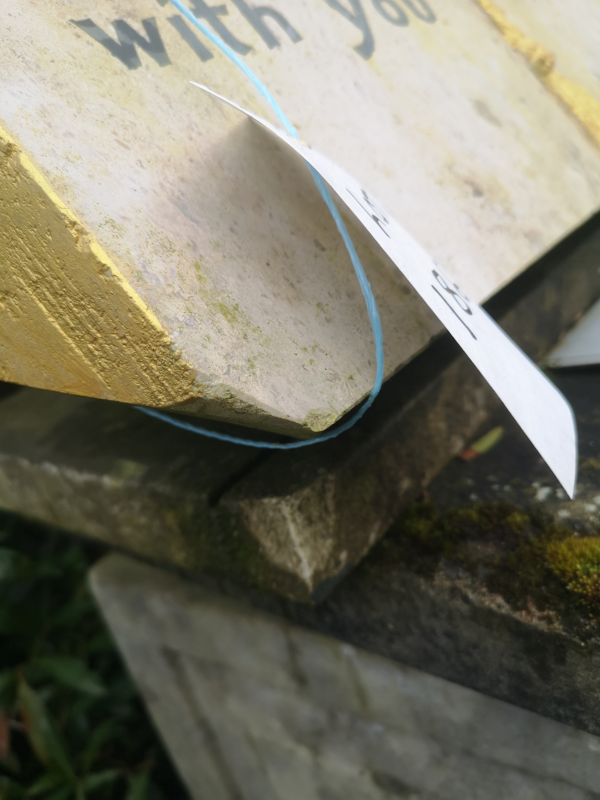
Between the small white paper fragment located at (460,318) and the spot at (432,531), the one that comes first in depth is the small white paper fragment located at (460,318).
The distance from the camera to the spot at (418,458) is 19 centimeters.
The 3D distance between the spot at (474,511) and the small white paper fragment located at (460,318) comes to 6 centimeters.
